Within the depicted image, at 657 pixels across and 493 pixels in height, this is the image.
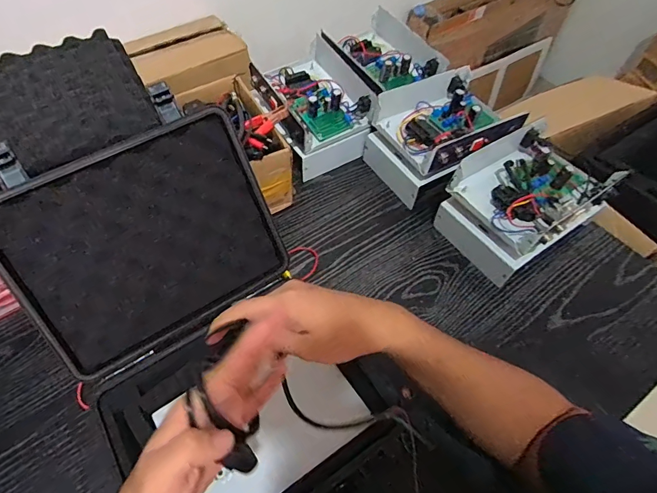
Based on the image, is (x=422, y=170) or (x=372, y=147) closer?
(x=422, y=170)

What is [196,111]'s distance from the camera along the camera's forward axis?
1.427ft

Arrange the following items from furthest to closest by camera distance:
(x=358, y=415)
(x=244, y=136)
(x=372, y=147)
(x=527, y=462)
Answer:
(x=372, y=147) → (x=244, y=136) → (x=358, y=415) → (x=527, y=462)

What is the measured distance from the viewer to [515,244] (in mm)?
586

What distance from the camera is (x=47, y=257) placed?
40.4 cm

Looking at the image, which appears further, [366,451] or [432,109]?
[432,109]

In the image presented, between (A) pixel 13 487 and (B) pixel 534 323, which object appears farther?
(B) pixel 534 323

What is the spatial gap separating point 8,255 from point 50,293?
5.5cm

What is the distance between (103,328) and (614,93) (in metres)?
1.30

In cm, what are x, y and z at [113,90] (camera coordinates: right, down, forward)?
(-29.2, -21.2, 53.3)

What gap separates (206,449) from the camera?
260 mm

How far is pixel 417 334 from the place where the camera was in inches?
14.82

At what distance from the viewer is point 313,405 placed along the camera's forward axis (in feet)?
1.59

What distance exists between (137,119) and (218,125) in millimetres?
141

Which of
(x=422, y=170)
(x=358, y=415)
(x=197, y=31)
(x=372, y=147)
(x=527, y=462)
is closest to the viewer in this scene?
(x=527, y=462)

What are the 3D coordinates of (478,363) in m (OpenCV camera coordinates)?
(0.141, 0.111, 0.403)

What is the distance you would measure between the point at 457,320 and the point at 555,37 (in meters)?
1.87

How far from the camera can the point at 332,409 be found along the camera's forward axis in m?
0.48

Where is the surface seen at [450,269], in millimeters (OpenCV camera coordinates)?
(187, 36, 655)

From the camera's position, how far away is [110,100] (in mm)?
522

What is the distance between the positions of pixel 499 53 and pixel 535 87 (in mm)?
374

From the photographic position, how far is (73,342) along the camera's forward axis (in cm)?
42.7

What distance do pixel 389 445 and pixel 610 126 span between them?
0.92m
